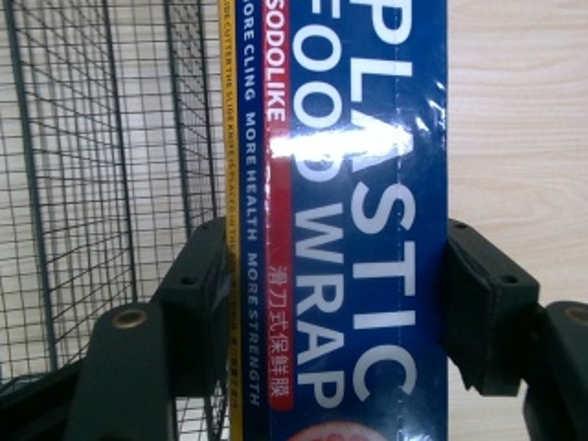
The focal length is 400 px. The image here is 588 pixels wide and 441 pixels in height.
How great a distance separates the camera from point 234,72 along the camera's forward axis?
7.8cm

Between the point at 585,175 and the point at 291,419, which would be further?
the point at 585,175

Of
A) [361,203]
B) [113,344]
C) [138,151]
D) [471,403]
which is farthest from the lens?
[471,403]

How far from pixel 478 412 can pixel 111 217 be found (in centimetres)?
39.3

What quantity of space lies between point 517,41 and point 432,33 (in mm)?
349

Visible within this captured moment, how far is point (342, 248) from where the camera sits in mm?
80

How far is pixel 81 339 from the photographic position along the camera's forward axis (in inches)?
13.65

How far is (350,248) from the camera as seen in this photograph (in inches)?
3.16

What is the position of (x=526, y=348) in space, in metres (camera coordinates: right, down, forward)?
(0.043, 0.024, 0.074)

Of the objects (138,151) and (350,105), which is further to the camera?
(138,151)

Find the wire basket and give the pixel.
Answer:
(85, 138)

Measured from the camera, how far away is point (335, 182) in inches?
3.13

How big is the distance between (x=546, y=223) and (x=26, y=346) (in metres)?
0.487

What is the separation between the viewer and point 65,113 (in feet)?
1.073

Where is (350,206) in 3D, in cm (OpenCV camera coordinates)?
(1.1, -0.3, 8.0)

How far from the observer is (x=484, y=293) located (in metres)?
0.074

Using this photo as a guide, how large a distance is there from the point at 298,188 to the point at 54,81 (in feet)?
1.094

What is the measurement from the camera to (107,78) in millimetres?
327
